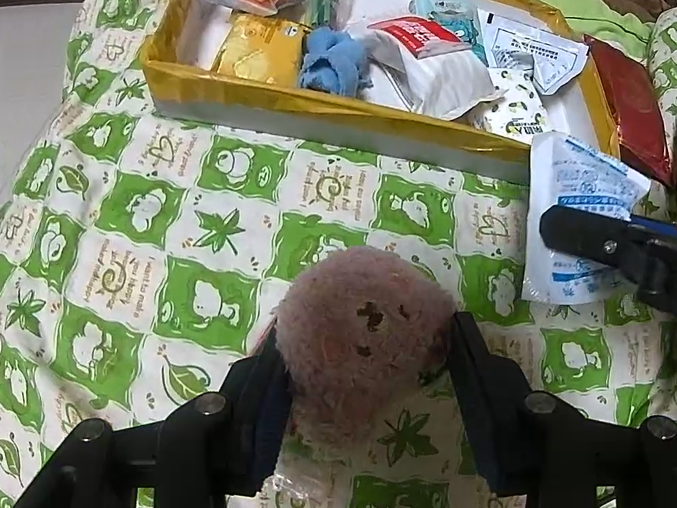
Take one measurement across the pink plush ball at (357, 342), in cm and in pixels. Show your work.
Physical size: about 3.9 cm
Edge pixels: (298, 276), (401, 392)
Size in the image = sqrt((401 - 298)^2 + (392 - 276)^2) = 155 px
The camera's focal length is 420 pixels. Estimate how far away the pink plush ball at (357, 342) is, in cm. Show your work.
Distance = focal length * physical size / size in the image = 420 * 3.9 / 155 = 10.6 cm
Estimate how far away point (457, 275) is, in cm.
21.5
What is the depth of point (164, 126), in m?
0.220
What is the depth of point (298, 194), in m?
0.217
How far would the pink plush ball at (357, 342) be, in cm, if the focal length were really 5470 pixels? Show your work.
Distance = focal length * physical size / size in the image = 5470 * 3.9 / 155 = 137.6 cm
